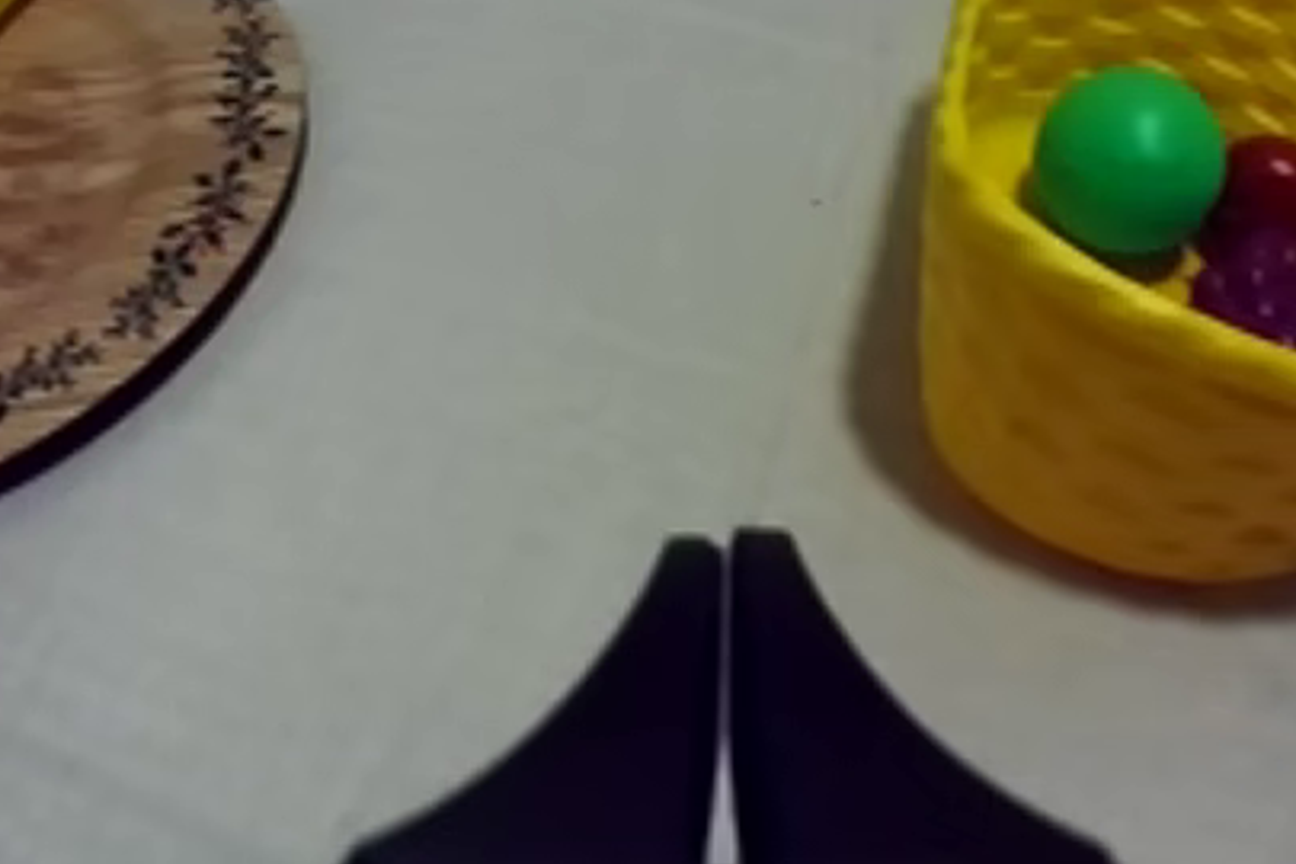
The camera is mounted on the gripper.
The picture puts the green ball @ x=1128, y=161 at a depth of 377 millimetres.
